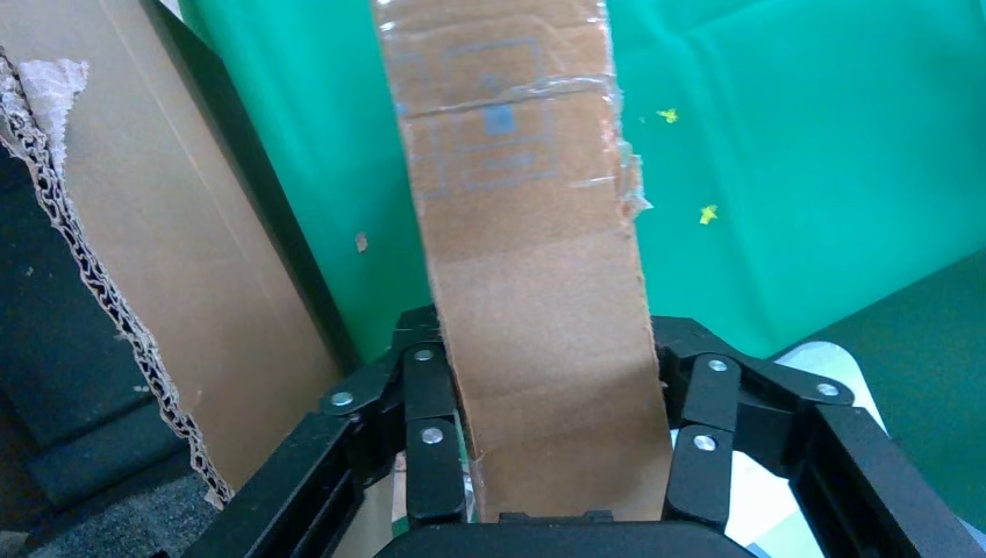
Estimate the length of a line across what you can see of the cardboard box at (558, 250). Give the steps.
Physical span: about 4.8 cm
Opposite edges: (428, 276), (635, 235)
Apparent span = sqrt((635 - 428)^2 + (276 - 235)^2) = 211 px
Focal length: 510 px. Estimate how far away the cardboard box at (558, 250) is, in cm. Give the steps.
Depth = focal length * physical span / apparent span = 510 * 4.8 / 211 = 11.6 cm
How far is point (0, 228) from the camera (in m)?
0.298
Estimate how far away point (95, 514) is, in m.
0.327
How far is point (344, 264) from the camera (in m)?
0.331
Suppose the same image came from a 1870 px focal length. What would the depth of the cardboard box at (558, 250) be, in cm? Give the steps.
Depth = focal length * physical span / apparent span = 1870 * 4.8 / 211 = 42.5 cm
